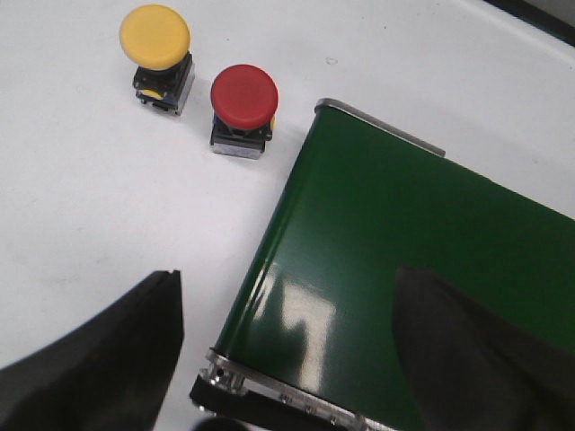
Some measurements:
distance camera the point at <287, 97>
33.2 cm
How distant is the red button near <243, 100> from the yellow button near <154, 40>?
5.9 cm
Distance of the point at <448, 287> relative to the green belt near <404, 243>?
15.4 cm
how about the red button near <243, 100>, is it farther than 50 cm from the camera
No
